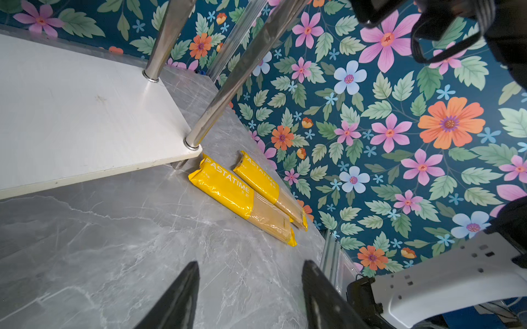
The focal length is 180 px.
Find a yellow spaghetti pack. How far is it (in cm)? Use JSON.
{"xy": [213, 178], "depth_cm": 39.1}
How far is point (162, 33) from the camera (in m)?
0.315
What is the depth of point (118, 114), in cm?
27.4
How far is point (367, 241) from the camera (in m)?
0.634
